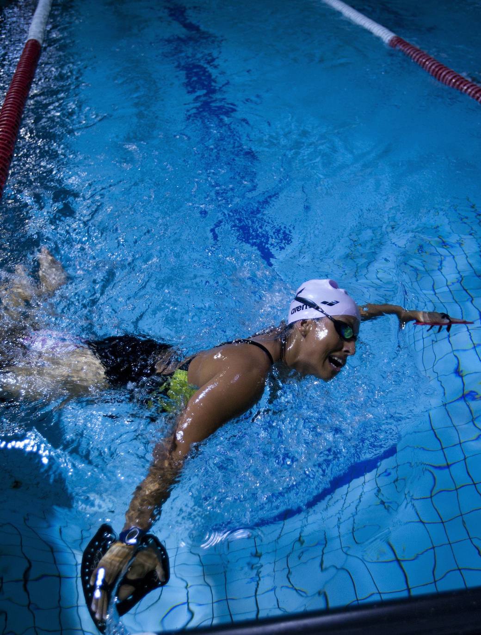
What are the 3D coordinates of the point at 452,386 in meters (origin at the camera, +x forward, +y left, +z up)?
(3.18, -1.40, -0.45)

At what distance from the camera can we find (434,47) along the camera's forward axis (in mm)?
7891

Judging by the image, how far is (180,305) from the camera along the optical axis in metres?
3.93

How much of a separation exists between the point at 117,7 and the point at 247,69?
12.9 feet

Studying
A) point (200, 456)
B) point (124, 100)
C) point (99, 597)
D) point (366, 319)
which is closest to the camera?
point (99, 597)

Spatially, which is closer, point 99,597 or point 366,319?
point 99,597

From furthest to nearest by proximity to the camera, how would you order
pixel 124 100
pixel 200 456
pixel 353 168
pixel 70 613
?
pixel 124 100
pixel 353 168
pixel 200 456
pixel 70 613

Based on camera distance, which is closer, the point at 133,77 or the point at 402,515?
the point at 402,515

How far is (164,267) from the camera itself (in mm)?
4219

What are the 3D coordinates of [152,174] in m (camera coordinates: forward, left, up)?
(5.23, 0.96, 1.56)

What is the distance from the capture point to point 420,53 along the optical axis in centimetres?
737

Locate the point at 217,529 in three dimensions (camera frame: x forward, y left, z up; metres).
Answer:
(2.48, 0.12, -1.10)

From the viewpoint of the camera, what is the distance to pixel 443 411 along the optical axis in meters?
3.04

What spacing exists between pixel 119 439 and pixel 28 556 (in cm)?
87

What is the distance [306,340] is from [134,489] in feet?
4.04

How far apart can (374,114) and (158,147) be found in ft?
9.24

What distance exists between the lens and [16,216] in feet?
14.8

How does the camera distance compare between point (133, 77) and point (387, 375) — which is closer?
point (387, 375)

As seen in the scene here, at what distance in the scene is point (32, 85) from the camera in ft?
22.1

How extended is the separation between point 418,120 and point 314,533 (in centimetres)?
548

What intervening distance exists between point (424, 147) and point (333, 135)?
1.09 meters

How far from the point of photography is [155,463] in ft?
6.88

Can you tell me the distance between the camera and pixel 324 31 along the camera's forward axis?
8297 mm
